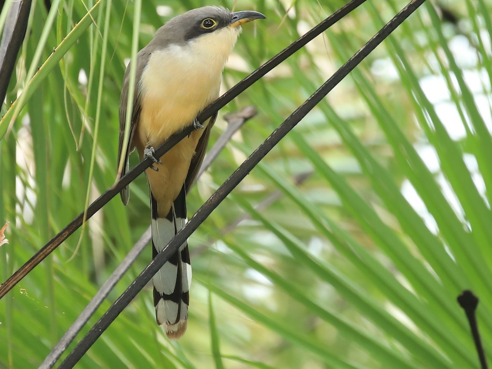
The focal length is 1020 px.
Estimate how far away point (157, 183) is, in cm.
89.0
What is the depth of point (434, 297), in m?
0.713
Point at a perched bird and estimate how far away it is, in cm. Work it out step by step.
Location: (162, 115)
Edge pixels: (164, 331), (189, 11)
Apparent span = √((189 - 164)² + (331 - 11)²) = 321 px
True span ≈ 27.0 cm
Depth = focal length · true span / apparent span = 1020 · 27.0 / 321 = 85.8 cm
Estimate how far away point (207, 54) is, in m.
0.842
